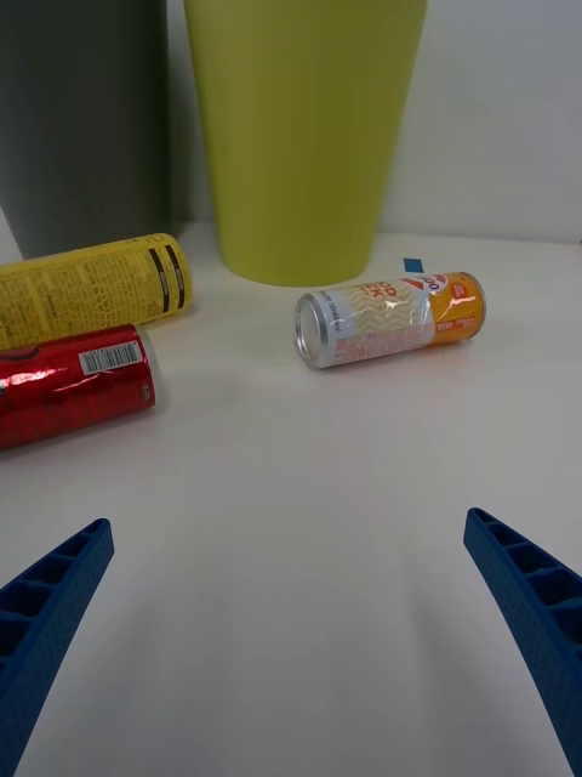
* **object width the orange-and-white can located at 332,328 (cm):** 5
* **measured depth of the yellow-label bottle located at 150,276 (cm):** 35
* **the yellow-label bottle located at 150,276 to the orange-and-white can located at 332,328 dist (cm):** 14
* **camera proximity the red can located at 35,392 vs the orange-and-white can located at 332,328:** red can
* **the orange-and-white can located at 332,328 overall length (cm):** 14
